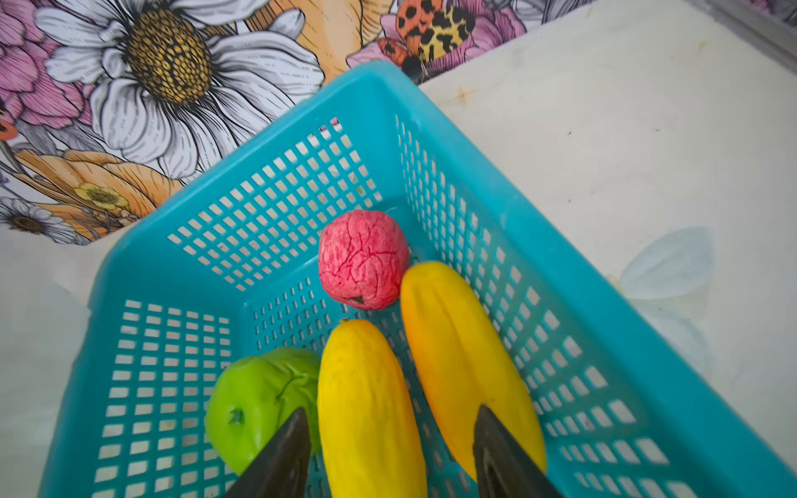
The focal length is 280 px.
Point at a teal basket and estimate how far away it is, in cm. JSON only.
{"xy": [209, 293], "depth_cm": 26.3}
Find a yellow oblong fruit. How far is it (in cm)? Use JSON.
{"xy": [375, 464], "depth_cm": 13.2}
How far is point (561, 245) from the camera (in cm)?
9.7
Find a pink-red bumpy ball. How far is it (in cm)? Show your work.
Position in the image: (363, 250)
Opposite edges: (319, 260), (409, 260)
Apparent span = 409 - 319 = 90 px
Real span ≈ 6.4 cm
Depth = focal length · real span / apparent span = 280 · 6.4 / 90 = 19.9 cm
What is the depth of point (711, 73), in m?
0.216
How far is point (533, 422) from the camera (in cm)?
13.4
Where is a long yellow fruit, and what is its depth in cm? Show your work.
Position in the image: (469, 376)
Opposite edges: (425, 393), (508, 355)
Apparent span = √((508 - 425)² + (393 - 355)²) = 91 px
Real span ≈ 4.7 cm
Depth = focal length · real span / apparent span = 280 · 4.7 / 91 = 14.5 cm
